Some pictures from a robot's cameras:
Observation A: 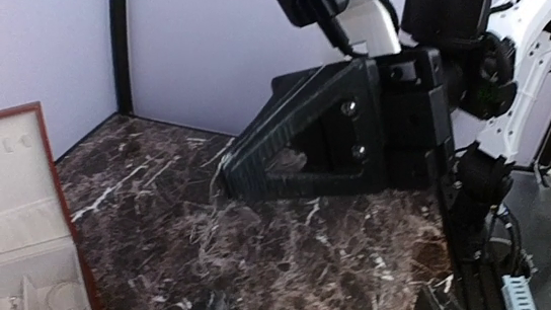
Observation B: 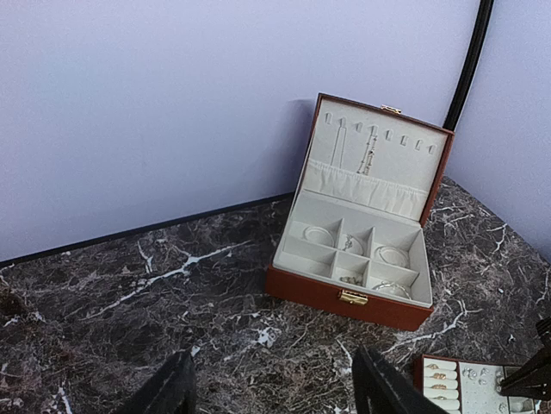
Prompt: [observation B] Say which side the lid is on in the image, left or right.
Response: Right

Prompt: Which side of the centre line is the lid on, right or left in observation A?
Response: Left

